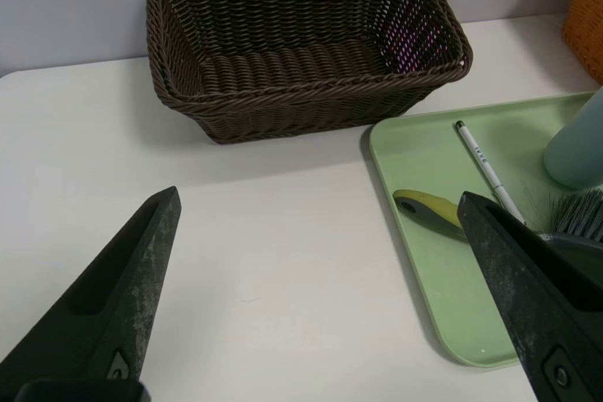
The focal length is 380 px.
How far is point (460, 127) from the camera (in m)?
0.42
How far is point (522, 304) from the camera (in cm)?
8.9
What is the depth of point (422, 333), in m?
0.32
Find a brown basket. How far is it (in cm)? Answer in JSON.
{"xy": [273, 67], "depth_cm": 46.1}
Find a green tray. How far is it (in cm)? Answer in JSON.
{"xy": [421, 155], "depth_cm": 41.4}
